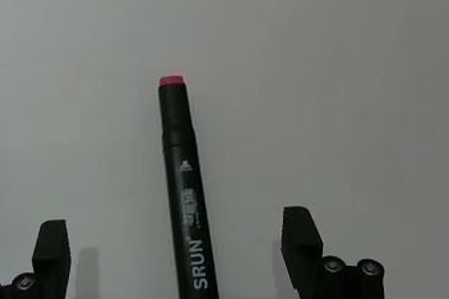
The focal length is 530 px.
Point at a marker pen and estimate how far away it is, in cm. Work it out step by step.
Position in the image: (190, 231)
Opposite edges: (170, 208), (204, 204)
Apparent size = √((204 - 170)² + (208 - 204)²) = 34 px
Actual size ≈ 1.5 cm
Depth = focal length · actual size / apparent size = 530 · 1.5 / 34 = 23.4 cm
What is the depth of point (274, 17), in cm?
29.7
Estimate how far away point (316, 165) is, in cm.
25.6
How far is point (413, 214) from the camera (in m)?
0.246
